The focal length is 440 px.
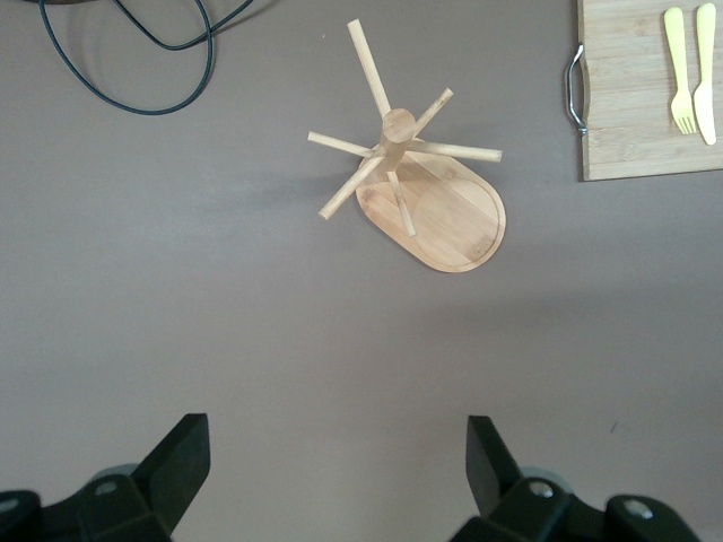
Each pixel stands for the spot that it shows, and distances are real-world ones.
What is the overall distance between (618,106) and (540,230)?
186 mm

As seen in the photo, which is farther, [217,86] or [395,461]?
[395,461]

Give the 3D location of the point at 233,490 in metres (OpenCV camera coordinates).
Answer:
(-0.198, 0.323, 0.654)

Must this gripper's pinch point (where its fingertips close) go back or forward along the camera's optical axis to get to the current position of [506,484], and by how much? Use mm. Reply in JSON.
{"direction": "back", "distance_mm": 51}

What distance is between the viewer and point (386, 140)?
0.318m

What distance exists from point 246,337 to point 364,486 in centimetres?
28.3

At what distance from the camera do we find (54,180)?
604mm

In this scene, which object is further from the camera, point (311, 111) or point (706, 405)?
point (706, 405)

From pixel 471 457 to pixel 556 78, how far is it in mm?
590

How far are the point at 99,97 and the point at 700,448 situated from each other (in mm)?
991

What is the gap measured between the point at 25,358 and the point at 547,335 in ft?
2.480

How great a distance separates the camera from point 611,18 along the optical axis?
557mm

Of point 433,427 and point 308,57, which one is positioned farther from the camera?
point 433,427

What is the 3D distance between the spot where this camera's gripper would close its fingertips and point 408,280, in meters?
0.460

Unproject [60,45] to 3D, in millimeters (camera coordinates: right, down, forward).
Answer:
(-409, -309, 583)

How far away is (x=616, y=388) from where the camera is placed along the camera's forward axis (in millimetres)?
630

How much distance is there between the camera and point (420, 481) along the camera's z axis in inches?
25.57

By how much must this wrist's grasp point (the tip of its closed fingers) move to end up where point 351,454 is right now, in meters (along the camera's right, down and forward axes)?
(-0.009, 0.202, 0.481)

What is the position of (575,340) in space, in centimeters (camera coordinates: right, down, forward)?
(30.1, 9.2, 62.3)

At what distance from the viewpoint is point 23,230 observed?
61.2 centimetres

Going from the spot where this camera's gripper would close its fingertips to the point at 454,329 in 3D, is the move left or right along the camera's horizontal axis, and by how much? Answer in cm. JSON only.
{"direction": "right", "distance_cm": 13.8}

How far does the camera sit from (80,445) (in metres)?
0.647

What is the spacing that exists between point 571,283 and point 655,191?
0.170 metres

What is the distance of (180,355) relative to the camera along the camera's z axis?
631 millimetres

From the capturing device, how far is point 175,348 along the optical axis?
63.0 cm
